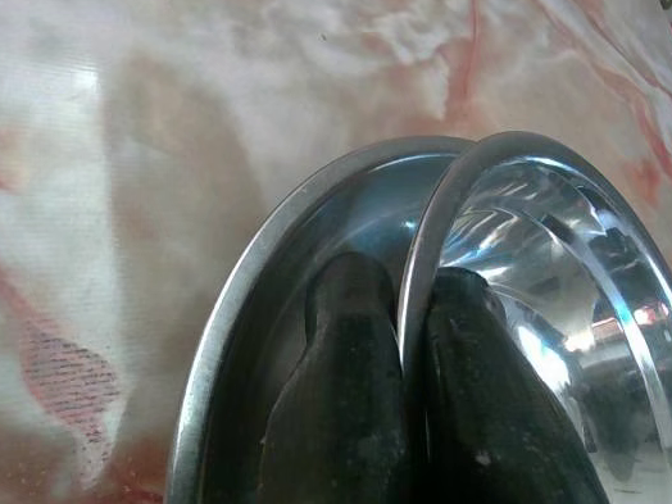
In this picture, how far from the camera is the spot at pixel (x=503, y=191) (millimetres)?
around 141 millimetres
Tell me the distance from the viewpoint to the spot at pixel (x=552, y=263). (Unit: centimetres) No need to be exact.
around 17 centimetres
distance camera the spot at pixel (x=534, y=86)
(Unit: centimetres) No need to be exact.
around 26 centimetres
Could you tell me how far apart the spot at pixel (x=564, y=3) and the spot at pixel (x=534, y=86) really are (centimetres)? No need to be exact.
around 11 centimetres
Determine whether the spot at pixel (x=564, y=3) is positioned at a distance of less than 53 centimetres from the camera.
yes
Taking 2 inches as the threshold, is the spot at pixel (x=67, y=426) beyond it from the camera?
yes
